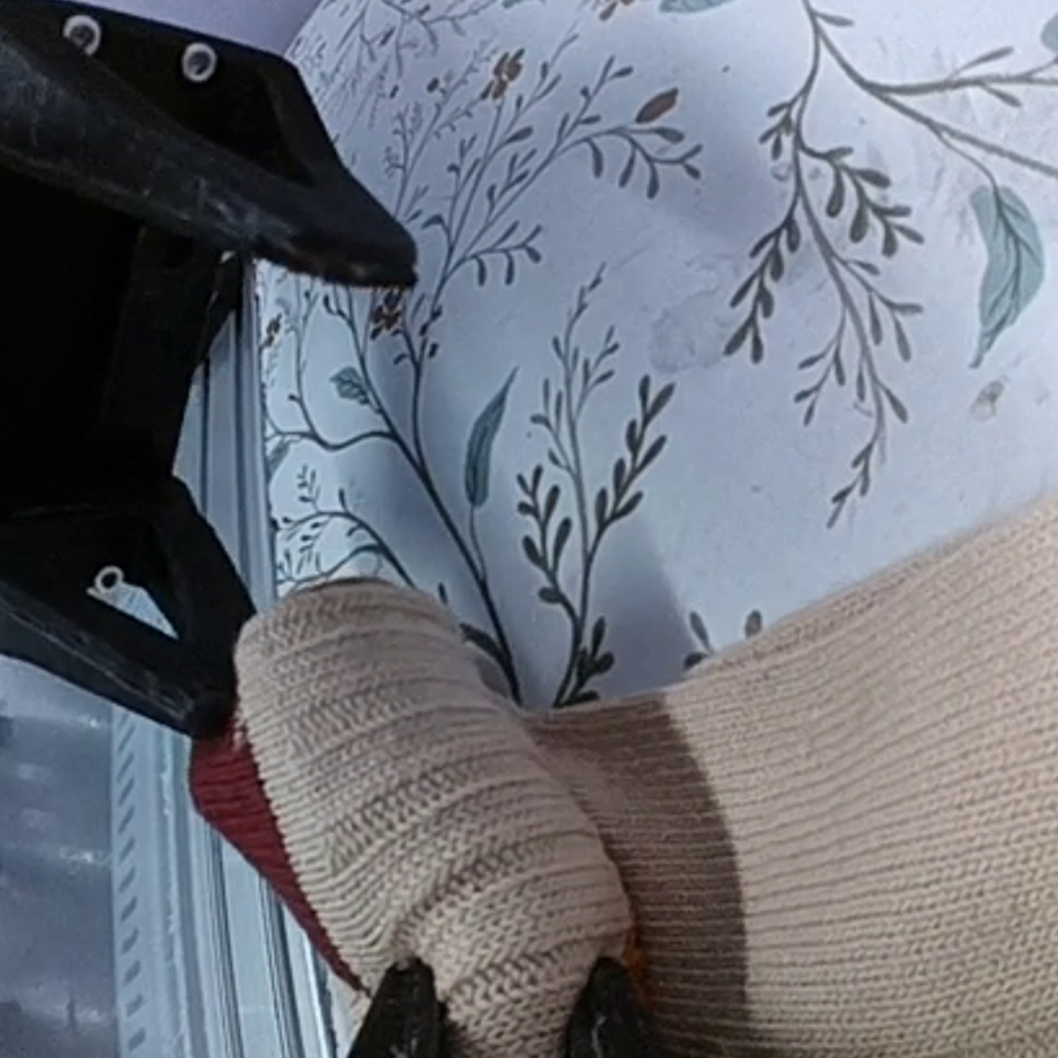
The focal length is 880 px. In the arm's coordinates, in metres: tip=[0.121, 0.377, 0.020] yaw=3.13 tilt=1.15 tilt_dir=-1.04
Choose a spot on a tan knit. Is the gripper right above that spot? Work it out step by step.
Tan knit: at (945, 849)
Spot straight below the gripper: (509, 996)
Error right in the image ≈ 0.048 m
Error up in the image ≈ 0.012 m
Image right, in the arm's axes = (cos(yaw), sin(yaw)) = (cos(3.13), sin(3.13)) = (-1.000, 0.012)
Image up, in the arm's axes = (-sin(yaw), cos(yaw)) = (-0.012, -1.000)
Move = error right × image right + error up × image up = 0.048 × (-1.000, 0.012) + 0.012 × (-0.012, -1.000) = (-0.048, -0.011) m
Goal = tip + move = (0.121, 0.377) + (-0.048, -0.011) = (0.073, 0.366) m
Distance to move = √((-0.048)² + (-0.011)²) = 0.049 m
Lined up (within 0.02 m)? 0.049 ≥ 0.02, so no
